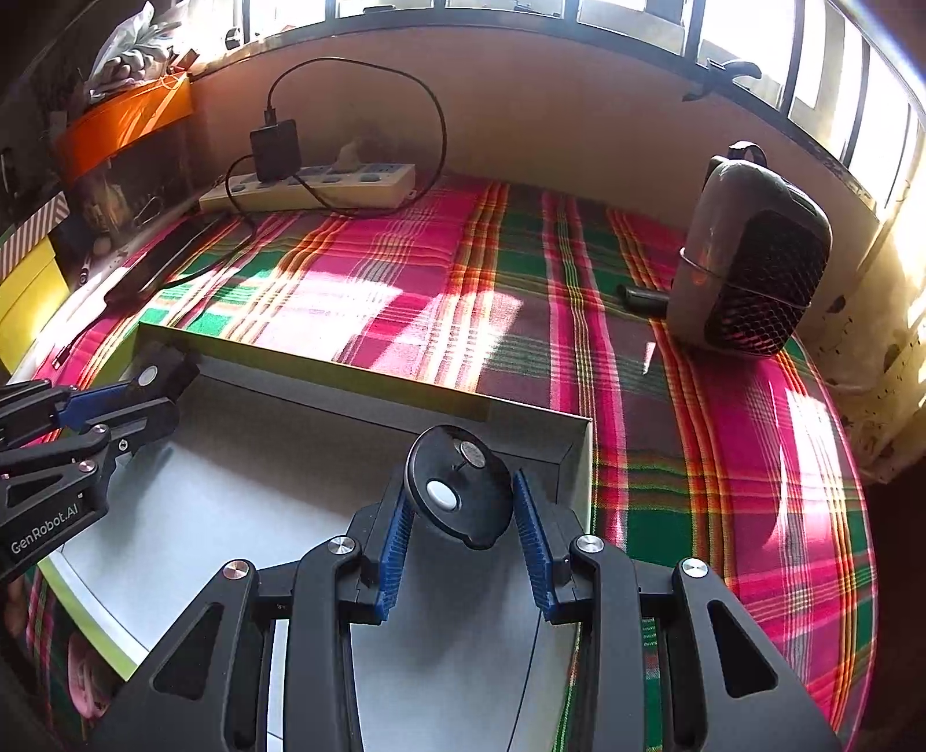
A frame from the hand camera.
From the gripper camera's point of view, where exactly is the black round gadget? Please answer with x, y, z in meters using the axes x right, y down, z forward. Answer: (-0.001, 0.030, 0.107)
